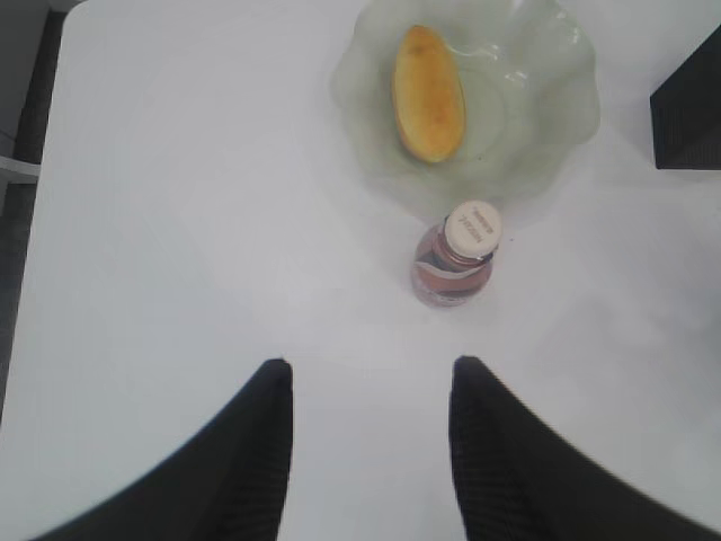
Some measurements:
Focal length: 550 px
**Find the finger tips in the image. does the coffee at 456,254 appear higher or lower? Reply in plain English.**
In the image, the coffee at 456,254 appears higher than the finger tips.

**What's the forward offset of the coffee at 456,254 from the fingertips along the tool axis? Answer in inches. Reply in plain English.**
To be level with the coffee at 456,254, the gripper must still advance 8.0 inches.

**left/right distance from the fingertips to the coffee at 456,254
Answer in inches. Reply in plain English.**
To be in line with the coffee at 456,254, the fingertips should slide 2.1 inches right.

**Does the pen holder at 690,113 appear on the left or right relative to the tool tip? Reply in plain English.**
With respect to the fingers, the pen holder at 690,113 is located on the right.

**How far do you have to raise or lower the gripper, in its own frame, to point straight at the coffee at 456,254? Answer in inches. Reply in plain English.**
For the arm to point straight at the coffee at 456,254, its up/down shift in the tool frame is 1.8 inches down.

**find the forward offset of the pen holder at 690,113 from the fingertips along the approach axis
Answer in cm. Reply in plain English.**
The forward distance from the fingertips along the gripper's pointing direction to the pen holder at 690,113 is 35.5 centimeters.

